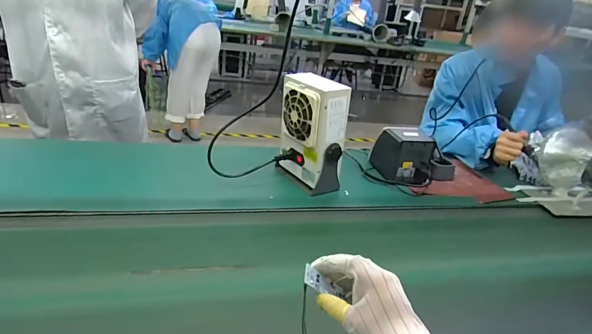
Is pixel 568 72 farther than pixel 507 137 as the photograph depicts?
Yes

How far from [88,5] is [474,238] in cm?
133.6

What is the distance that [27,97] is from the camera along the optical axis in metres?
1.359

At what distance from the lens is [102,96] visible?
1.377 m

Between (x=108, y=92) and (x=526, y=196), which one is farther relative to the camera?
(x=108, y=92)

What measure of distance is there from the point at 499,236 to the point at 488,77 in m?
0.718

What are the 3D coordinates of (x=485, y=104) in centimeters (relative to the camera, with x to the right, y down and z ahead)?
(68.8, -22.6, 139.9)

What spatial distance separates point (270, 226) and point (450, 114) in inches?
35.98

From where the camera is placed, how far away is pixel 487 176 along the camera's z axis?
1.168 m

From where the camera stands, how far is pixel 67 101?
1.352m

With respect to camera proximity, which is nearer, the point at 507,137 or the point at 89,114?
the point at 507,137

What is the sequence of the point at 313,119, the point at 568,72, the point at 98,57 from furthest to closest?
the point at 98,57, the point at 568,72, the point at 313,119

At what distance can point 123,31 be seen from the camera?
141.2 cm

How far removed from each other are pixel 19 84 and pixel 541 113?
6.210ft

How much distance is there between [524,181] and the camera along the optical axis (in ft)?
3.801

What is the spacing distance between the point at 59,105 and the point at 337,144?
1.060 meters

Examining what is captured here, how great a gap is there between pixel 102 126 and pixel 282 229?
0.999m

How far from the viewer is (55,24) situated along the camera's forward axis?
1.241m

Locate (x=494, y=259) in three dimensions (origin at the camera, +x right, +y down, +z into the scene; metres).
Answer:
(0.437, 0.204, 0.846)

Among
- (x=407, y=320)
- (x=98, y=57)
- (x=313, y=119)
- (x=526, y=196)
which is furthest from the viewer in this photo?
(x=98, y=57)

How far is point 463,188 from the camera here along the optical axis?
1052 millimetres

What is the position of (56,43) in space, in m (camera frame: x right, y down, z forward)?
(-0.788, -0.405, 1.267)

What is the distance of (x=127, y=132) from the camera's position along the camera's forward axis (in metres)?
1.521
